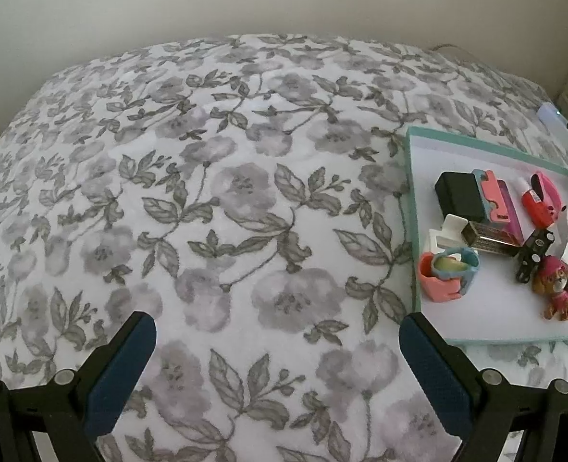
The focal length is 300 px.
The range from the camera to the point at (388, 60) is 42 centimetres.
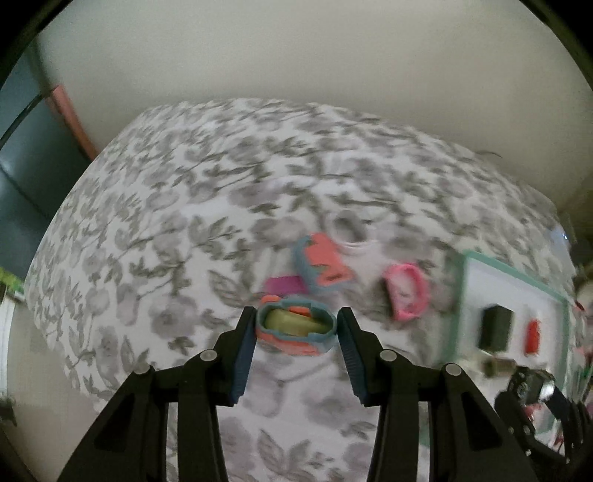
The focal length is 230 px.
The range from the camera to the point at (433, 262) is 24 centimetres.
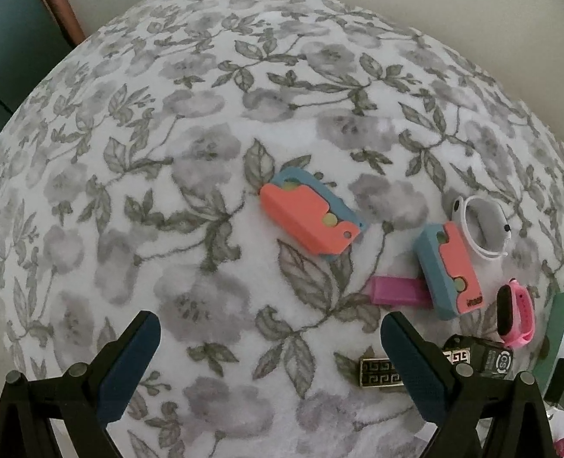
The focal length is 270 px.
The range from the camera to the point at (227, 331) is 17 centimetres.
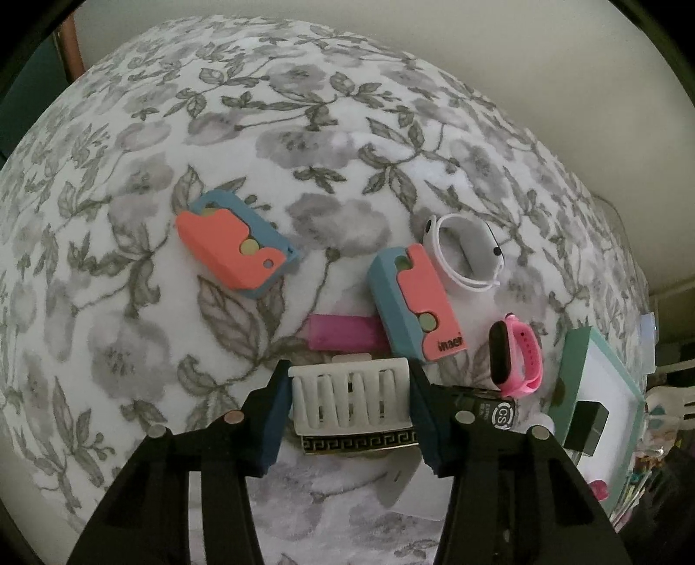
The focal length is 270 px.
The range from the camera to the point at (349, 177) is 18 centimetres.
